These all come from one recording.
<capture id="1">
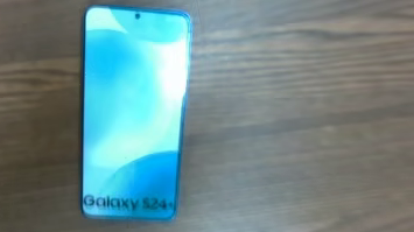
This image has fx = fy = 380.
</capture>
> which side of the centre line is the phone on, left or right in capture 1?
left
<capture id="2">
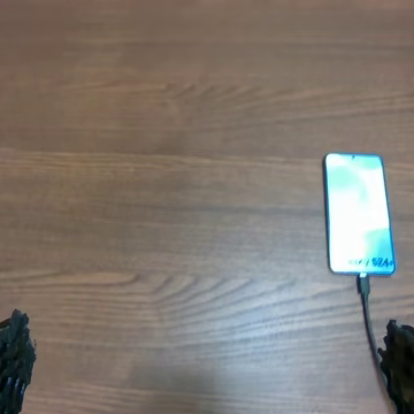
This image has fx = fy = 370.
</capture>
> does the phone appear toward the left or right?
right
